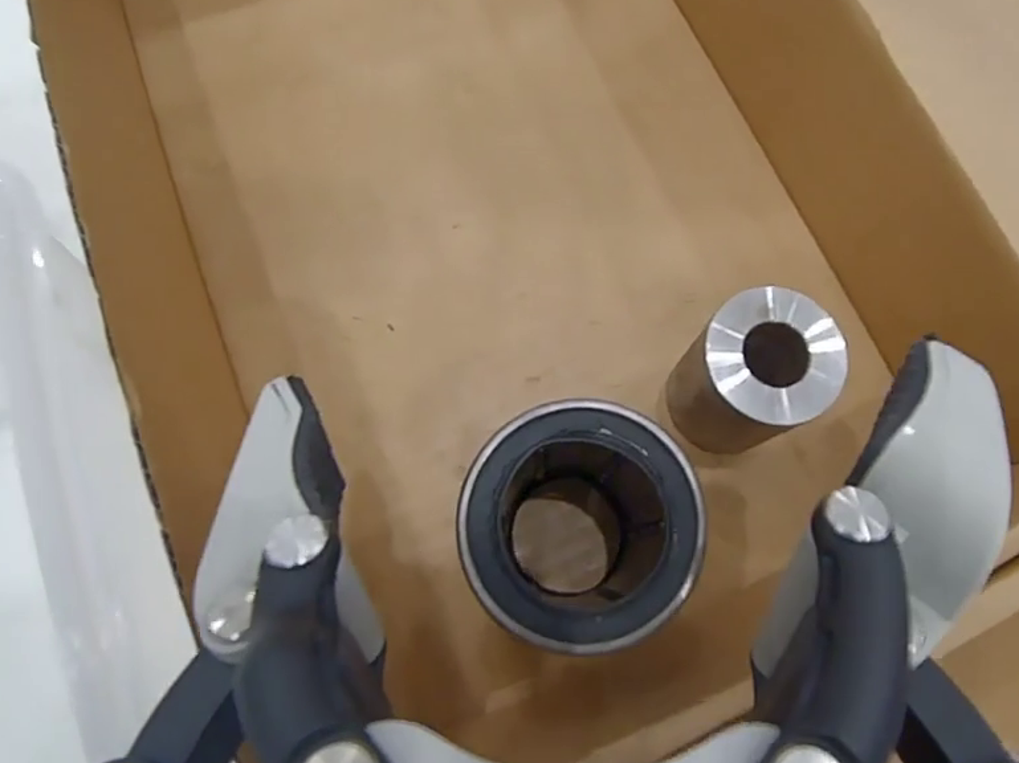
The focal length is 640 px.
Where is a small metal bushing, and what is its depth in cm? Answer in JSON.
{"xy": [767, 366], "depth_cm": 17.3}
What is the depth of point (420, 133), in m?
0.228
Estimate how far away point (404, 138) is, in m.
0.227
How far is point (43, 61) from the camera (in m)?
0.151
